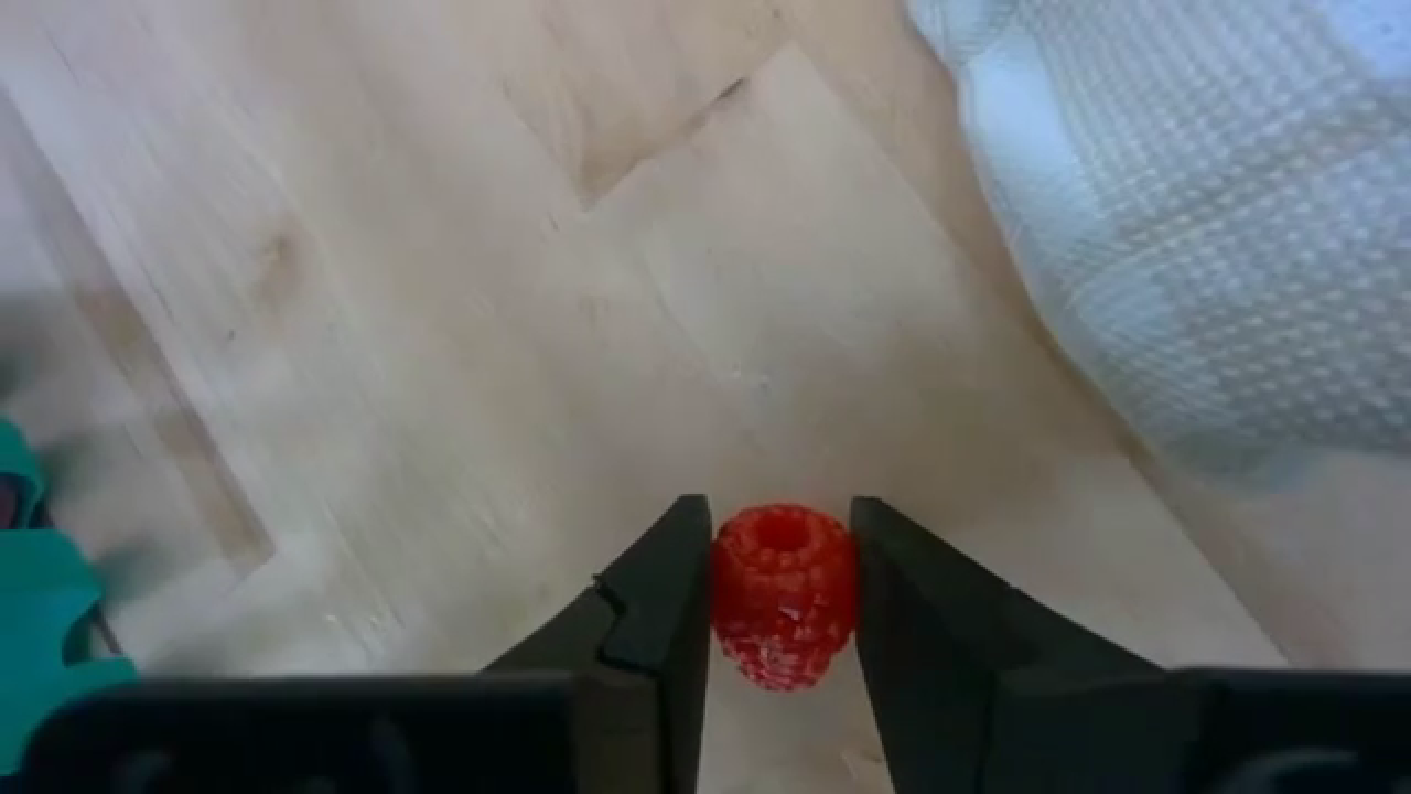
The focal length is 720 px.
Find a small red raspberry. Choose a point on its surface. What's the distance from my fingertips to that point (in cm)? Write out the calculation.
Where the fingertips would meet: at (778, 529), depth ≈ 11.0 cm
Small red raspberry: at (781, 596), depth ≈ 9.2 cm
Ahead = object depth − fingertip depth = 9.2 − 11.0 = -1.8 cm
Right of the fingertips ≈ -0.1 cm
Down from the fingertips ≈ 0.6 cm
Distance = √(ahead² + right² + down²) = √((-1.8)² + (-0.1)² + 0.6²) = 1.9 cm
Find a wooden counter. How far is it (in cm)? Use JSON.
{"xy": [442, 331], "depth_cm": 12.9}
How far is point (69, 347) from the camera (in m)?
0.15
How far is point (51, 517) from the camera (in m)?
0.15
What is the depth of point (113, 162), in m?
0.15
